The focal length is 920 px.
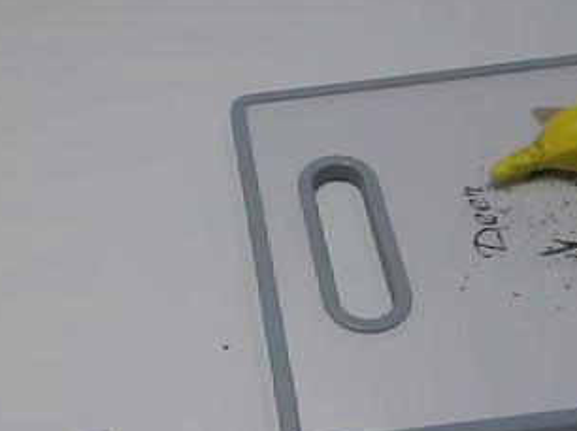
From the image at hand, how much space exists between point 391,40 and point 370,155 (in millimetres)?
102

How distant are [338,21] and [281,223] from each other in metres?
0.171

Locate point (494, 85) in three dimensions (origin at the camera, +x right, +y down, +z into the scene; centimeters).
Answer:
(11.4, -7.2, 52.3)

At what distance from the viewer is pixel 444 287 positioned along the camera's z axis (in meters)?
0.429

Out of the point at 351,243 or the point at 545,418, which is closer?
the point at 545,418

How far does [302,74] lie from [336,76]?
0.020 metres

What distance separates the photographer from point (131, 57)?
0.562 metres

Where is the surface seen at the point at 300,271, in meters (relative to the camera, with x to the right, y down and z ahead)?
(0.006, 0.027, 0.438)

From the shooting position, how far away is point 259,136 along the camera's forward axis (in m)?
0.503

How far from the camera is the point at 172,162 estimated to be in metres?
0.498

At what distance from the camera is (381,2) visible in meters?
0.586

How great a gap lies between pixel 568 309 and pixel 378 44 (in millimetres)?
214

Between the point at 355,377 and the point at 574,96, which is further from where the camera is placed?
the point at 574,96

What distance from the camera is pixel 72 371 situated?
40.8 cm

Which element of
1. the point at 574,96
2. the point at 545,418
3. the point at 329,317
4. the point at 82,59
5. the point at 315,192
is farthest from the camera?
the point at 82,59

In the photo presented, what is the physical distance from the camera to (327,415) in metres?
0.385

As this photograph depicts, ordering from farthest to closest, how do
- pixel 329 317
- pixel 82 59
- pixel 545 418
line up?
pixel 82 59 > pixel 329 317 > pixel 545 418

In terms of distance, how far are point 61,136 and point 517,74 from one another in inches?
10.13

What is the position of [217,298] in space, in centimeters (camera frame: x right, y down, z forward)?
(-3.3, 3.9, 43.4)

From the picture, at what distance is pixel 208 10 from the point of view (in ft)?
1.933

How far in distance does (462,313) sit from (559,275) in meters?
0.050

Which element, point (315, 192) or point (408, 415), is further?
point (315, 192)

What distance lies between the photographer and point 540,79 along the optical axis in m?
0.525
